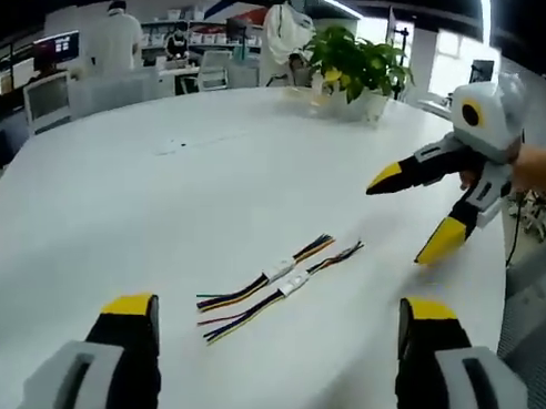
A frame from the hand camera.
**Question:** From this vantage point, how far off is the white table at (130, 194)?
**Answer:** 11.7 inches

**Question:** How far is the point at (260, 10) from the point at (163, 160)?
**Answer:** 246.7 inches

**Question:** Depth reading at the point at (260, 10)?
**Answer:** 173.9 inches

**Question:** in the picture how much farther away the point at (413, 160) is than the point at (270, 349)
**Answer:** 2.7 inches

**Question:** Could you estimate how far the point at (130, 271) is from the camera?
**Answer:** 7.8 inches

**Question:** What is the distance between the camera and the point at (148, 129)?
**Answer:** 20.8 inches

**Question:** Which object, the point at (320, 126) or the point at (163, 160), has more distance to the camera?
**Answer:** the point at (320, 126)

